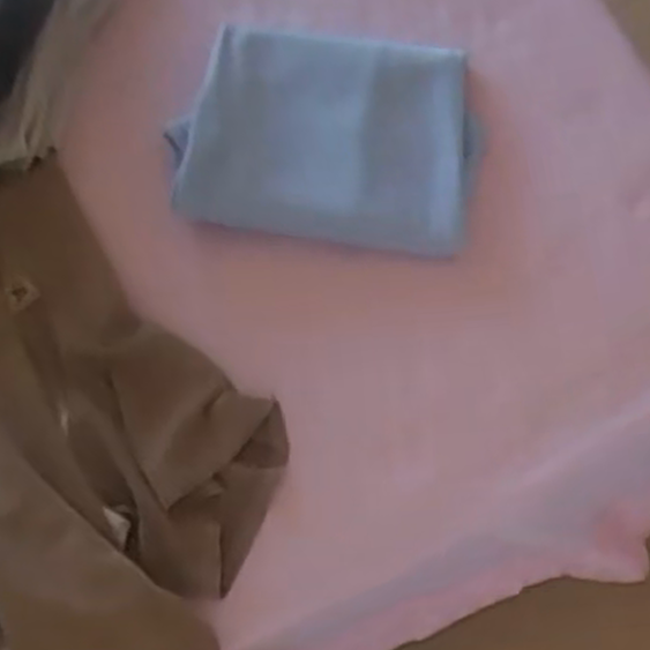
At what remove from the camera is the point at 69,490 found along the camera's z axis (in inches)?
22.39

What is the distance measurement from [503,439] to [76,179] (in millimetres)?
341

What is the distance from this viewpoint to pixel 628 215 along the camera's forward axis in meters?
0.601

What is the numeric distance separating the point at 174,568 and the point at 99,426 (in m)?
0.099

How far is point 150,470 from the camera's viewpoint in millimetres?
568

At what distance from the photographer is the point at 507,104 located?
64.0cm

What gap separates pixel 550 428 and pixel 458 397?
0.063m

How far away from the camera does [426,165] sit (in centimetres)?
60.6

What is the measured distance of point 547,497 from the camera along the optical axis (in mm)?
593

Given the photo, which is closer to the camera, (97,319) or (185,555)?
(185,555)

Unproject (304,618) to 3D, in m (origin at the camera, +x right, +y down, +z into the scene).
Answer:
(-0.009, 0.168, 0.557)

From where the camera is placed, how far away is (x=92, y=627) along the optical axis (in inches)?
20.38

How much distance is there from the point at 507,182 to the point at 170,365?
0.844 feet

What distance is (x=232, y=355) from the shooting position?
0.599m

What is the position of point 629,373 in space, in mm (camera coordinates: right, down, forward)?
(202, 33, 582)

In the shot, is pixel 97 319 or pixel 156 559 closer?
pixel 156 559

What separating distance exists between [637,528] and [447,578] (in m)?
0.179

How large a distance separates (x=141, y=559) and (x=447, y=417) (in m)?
0.198

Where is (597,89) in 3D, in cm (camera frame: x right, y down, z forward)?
(20.3, -17.6, 63.8)

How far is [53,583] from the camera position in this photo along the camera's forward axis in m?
0.521
